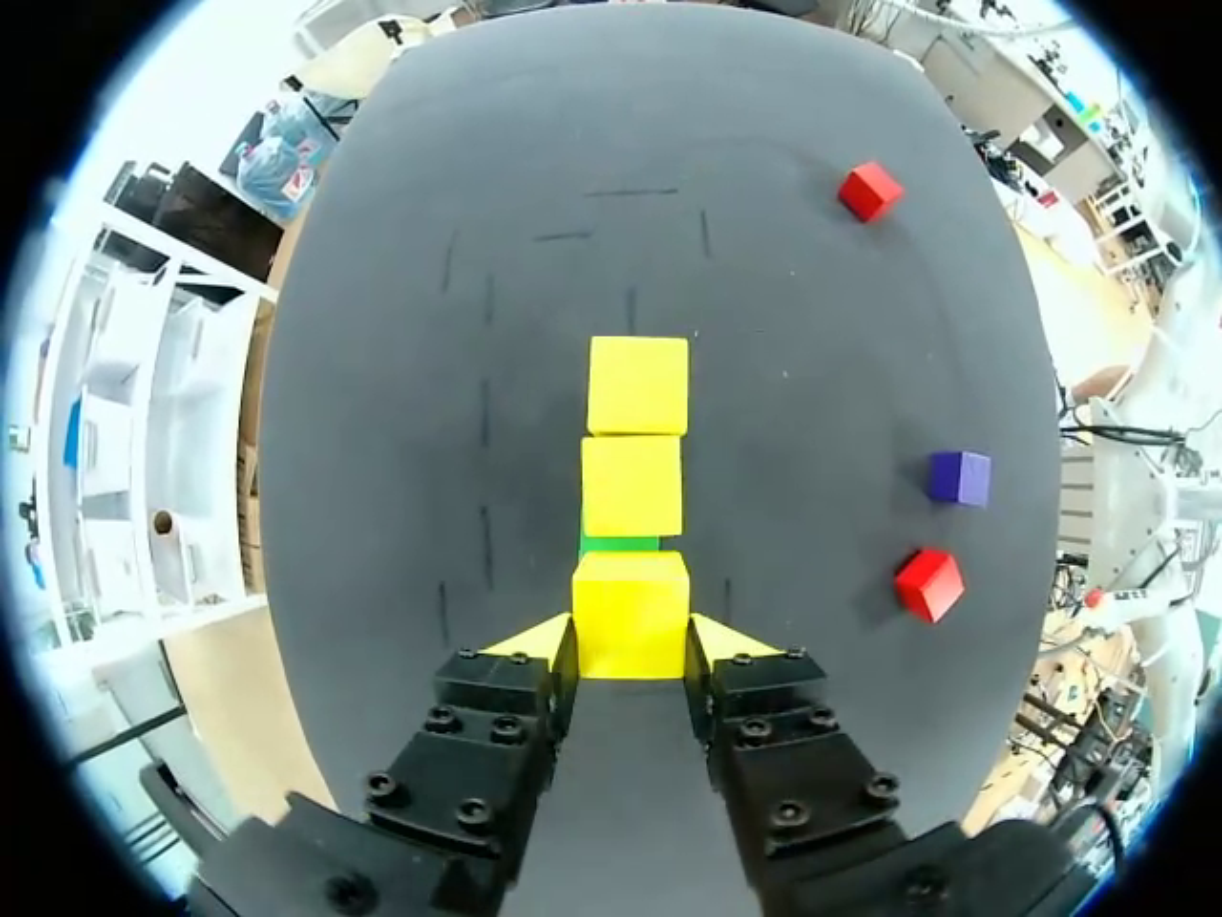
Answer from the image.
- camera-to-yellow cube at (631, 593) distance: 10.6 centimetres
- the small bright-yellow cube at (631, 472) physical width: 2.9 centimetres
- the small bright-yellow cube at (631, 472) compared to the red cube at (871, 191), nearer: the small bright-yellow cube
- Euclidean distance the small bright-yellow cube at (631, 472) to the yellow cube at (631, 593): 3.6 centimetres
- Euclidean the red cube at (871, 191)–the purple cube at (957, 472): 18.6 centimetres
